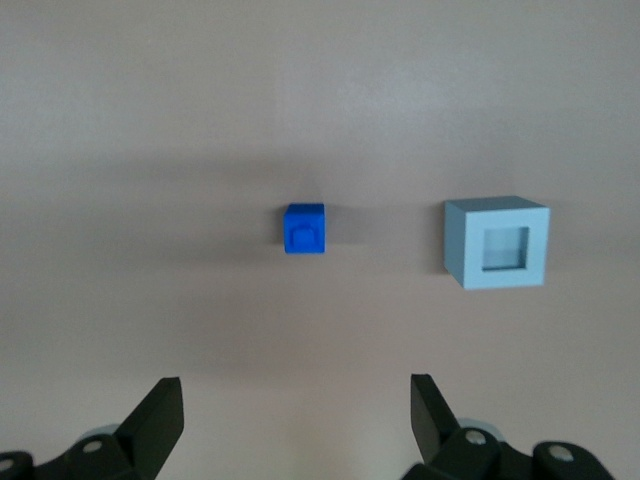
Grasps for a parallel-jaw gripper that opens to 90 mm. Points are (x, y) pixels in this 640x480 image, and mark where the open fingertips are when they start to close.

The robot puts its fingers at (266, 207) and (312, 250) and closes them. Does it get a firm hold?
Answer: No

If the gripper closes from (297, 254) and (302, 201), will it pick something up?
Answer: Yes

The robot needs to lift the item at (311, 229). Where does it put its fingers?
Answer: [[277, 229], [333, 227]]

